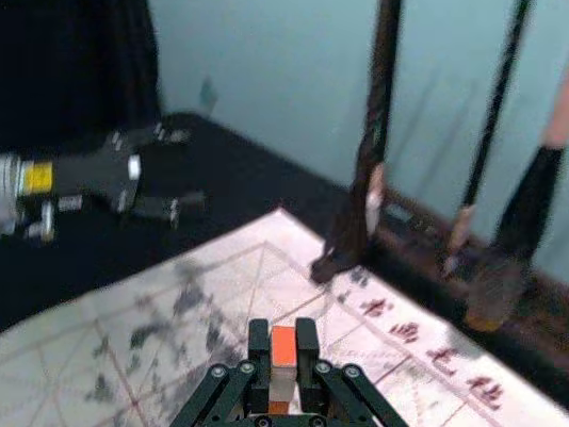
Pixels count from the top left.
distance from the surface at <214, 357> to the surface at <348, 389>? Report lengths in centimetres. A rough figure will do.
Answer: 25
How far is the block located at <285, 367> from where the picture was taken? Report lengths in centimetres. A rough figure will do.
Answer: 14
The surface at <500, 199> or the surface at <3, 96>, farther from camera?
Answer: surface at <3, 96>
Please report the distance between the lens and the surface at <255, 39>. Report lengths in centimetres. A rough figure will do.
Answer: 62
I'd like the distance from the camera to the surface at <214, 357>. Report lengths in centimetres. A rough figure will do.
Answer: 35
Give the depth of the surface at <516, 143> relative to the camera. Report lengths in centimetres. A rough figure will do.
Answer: 39
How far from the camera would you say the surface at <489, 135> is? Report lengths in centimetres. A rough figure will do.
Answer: 27
